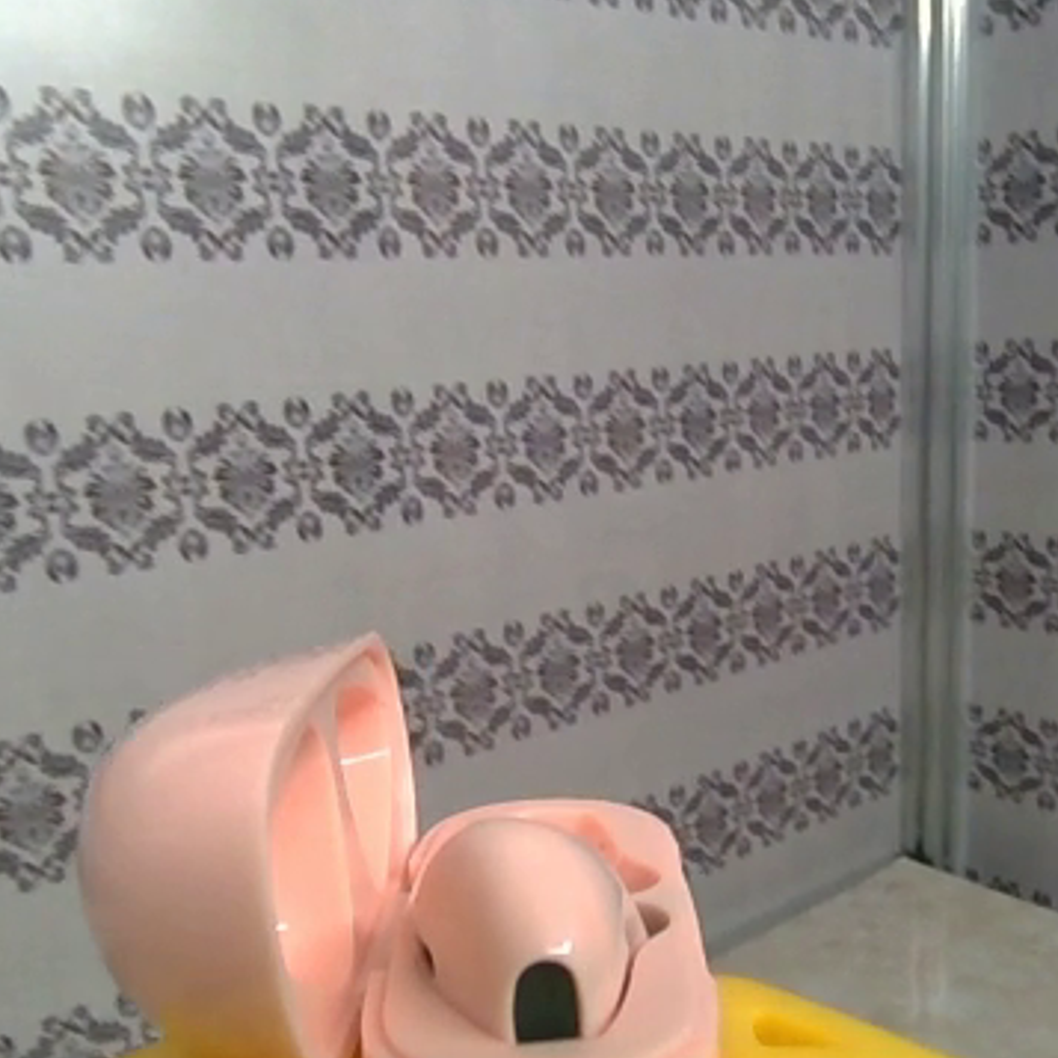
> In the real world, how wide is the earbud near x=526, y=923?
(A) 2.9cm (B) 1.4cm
B
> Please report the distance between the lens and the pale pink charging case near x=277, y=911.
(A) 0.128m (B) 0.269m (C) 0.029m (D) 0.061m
D
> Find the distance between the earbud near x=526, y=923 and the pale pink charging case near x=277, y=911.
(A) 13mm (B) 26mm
A
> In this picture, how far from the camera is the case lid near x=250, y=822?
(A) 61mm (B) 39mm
A
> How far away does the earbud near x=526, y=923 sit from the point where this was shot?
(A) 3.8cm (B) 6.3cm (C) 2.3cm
B
